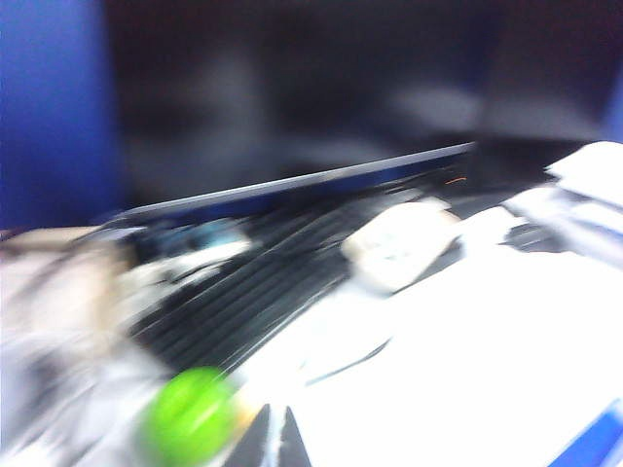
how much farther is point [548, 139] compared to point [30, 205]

279 mm.

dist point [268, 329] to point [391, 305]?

198 mm.

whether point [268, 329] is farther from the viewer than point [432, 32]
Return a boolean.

False

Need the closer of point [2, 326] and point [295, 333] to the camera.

Point [2, 326].

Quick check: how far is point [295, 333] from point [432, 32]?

487 mm.

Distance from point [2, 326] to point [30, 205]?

224 mm.

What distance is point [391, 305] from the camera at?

660 mm.

